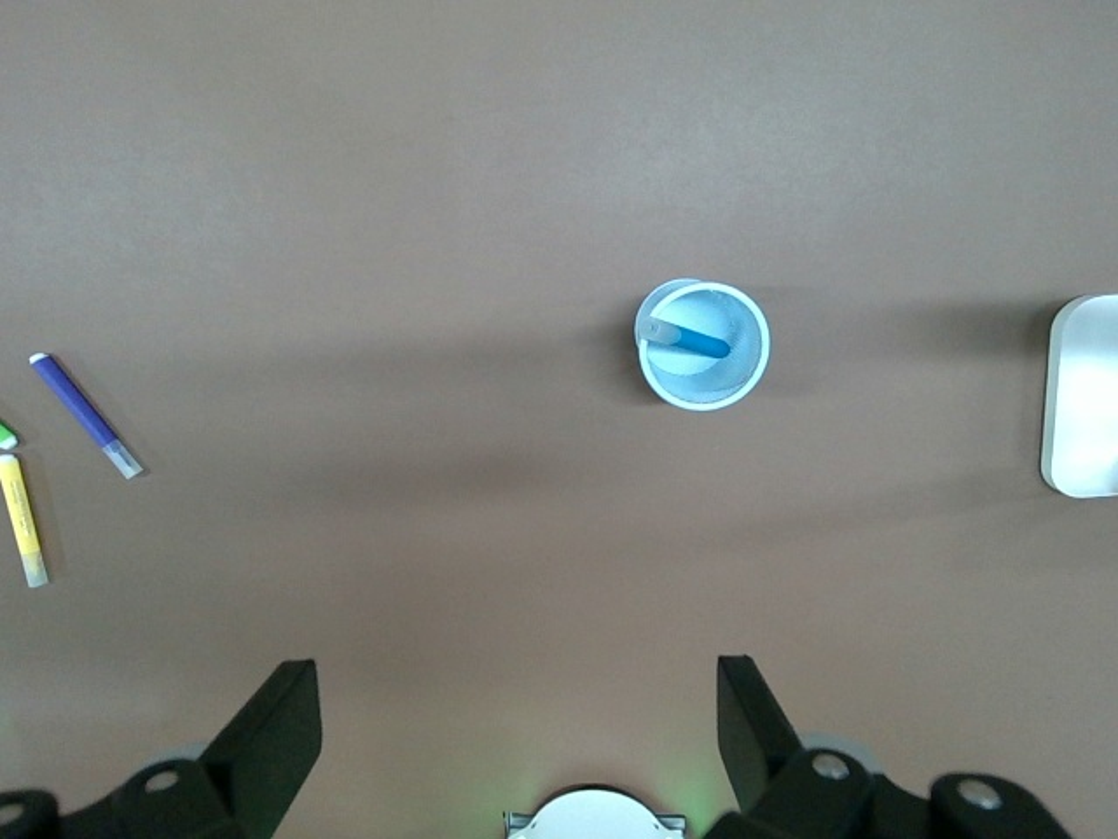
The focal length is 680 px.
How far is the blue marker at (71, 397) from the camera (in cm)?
57.8
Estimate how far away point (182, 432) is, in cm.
61.1
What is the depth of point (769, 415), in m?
0.579
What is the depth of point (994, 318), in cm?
54.8
